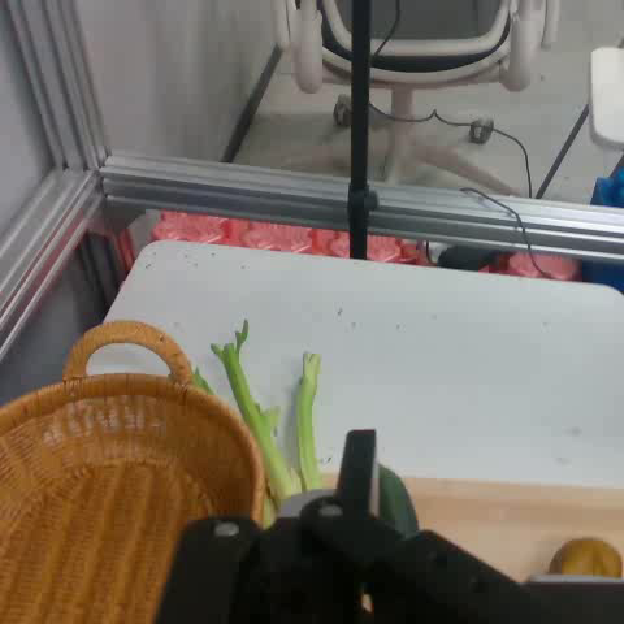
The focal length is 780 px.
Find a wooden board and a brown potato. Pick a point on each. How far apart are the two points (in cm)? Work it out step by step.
Wooden board: pixel (520, 514), depth ≈ 69.6 cm
Brown potato: pixel (585, 560), depth ≈ 60.4 cm
Offset across the image ≈ 3.9 cm
Depth offset = 69.6 − 60.4 = 9.2 cm
Straight-line distance = √(offset across the image² + depth offset²) = √(3.9² + 9.2²) = 10.0 cm
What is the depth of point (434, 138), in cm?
261.4
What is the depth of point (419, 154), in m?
2.398
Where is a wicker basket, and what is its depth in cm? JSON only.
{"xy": [109, 468], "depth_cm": 69.9}
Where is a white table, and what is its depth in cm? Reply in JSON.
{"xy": [494, 377], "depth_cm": 80.5}
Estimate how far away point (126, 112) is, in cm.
137.9
